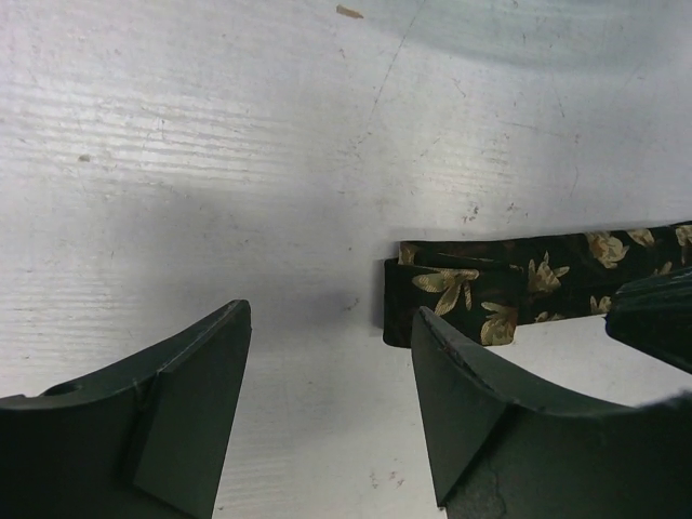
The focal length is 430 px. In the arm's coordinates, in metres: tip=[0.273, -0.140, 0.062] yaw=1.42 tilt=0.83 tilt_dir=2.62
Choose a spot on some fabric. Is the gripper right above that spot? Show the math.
Fabric: pixel (489, 287)
Where the gripper would land: (293, 288)
Gap right in the image ≈ 0.078 m
Gap up in the image ≈ 0.003 m
Image right, in the arm's axes = (cos(yaw), sin(yaw)) = (cos(1.42), sin(1.42)) = (0.150, 0.989)
Image up, in the arm's axes = (-sin(yaw), cos(yaw)) = (-0.989, 0.150)
Move = gap right * image right + gap up * image up = 0.078 * (0.150, 0.989) + 0.003 * (-0.989, 0.150) = (0.009, 0.078) m
Target = tip + move = (0.273, -0.140) + (0.009, 0.078) = (0.282, -0.062) m
Length of the move = sqrt(0.009^2 + 0.078^2) = 0.079 m
Lined up (within 0.02 m)? 0.079 >= 0.02, so no
